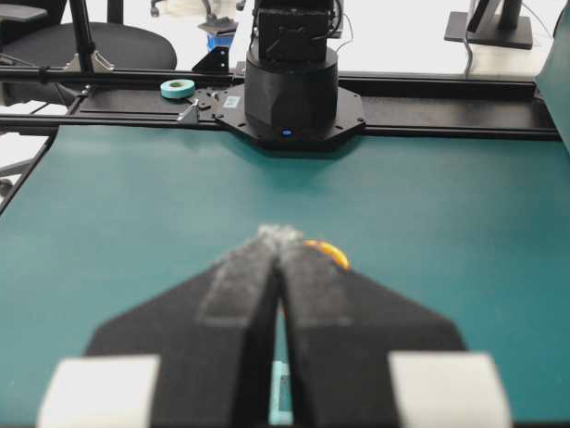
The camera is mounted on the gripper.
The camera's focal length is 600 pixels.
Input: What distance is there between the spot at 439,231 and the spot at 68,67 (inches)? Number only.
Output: 28.6
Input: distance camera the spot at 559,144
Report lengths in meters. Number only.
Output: 0.891
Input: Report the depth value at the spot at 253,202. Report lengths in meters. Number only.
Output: 0.729
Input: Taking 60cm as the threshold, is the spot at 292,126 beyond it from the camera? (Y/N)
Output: Y
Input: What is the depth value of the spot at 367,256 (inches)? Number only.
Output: 25.2
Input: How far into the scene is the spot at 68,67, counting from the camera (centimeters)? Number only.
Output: 106.3
